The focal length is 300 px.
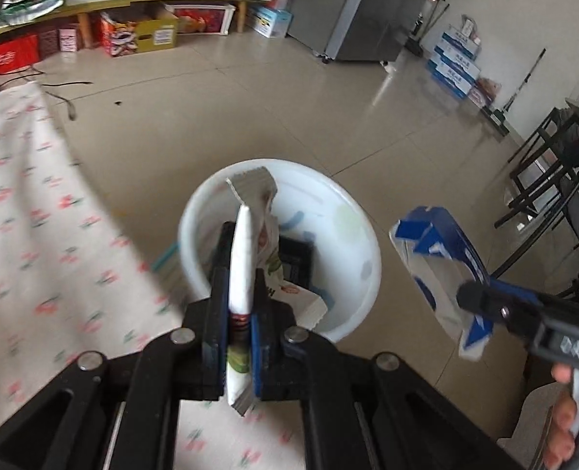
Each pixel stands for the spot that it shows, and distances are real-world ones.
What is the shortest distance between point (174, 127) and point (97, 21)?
0.608 metres

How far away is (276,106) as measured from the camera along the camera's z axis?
0.915 metres

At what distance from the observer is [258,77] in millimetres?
993

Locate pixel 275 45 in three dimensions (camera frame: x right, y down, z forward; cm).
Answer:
(-3.7, -91.2, 124.0)

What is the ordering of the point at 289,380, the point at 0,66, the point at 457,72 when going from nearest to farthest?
the point at 289,380, the point at 0,66, the point at 457,72

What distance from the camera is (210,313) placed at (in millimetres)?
85

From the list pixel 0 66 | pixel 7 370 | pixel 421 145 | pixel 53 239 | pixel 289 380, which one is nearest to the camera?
pixel 289 380

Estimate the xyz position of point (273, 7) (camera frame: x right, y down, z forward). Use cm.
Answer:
(-3.4, -113.7, 118.1)

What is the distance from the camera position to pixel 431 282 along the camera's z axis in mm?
171

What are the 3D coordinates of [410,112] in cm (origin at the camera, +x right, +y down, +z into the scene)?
(65.2, -61.1, 137.2)

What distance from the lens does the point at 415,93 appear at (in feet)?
5.340

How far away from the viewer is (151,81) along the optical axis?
77.1cm

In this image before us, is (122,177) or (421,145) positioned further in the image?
(421,145)

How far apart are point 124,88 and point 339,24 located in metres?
1.029

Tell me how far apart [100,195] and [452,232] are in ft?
0.851

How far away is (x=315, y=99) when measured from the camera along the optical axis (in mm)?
1042

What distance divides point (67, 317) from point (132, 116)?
696 millimetres

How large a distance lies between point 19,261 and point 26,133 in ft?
0.477

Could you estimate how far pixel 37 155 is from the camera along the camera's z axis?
186 mm

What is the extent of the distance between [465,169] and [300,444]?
1478mm

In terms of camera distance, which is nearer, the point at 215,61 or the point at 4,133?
the point at 4,133

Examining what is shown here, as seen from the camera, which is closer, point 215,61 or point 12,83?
point 12,83

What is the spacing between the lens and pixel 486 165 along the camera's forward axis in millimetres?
1483
